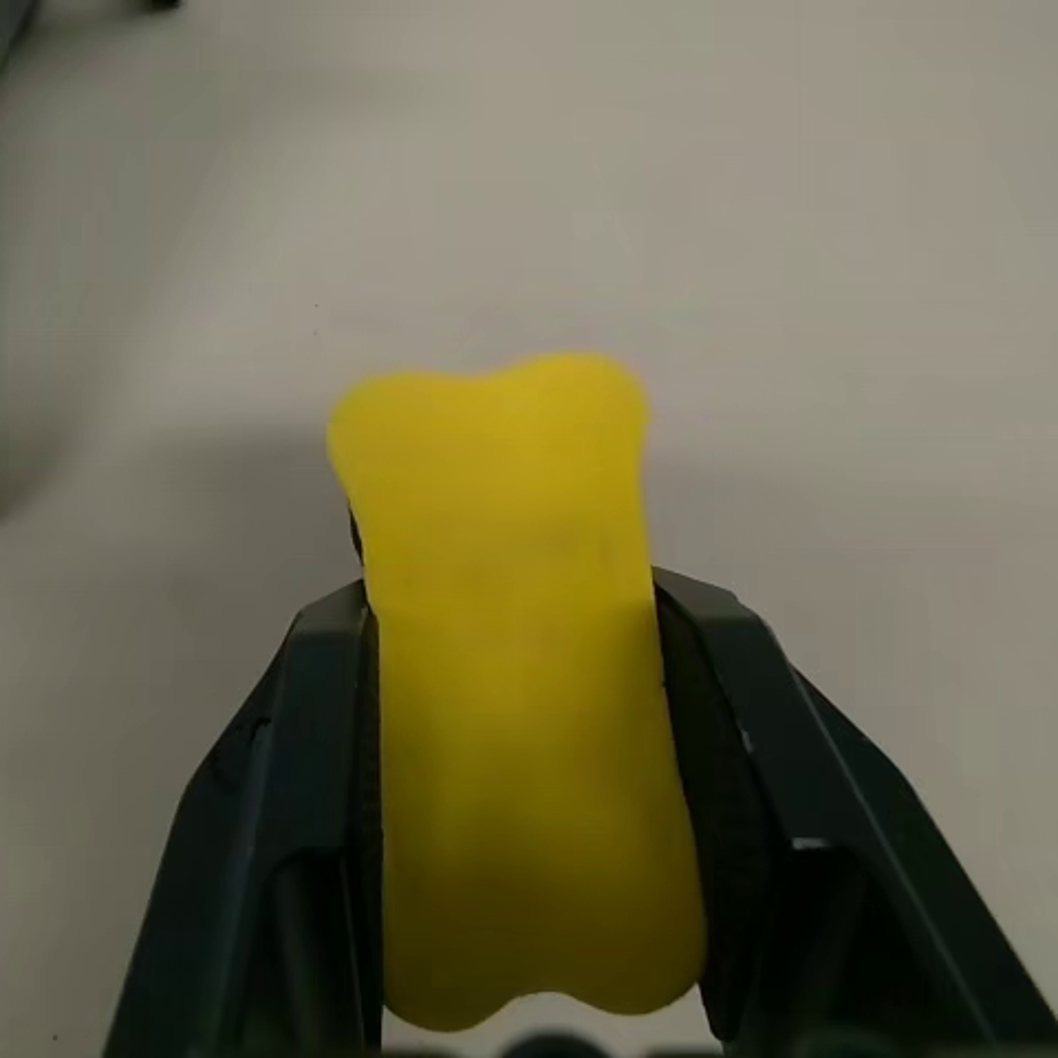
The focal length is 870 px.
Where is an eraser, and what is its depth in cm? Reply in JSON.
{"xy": [523, 708], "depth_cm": 8.1}
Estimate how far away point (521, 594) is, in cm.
8.7
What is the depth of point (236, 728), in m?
0.070
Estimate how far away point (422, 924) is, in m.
0.074
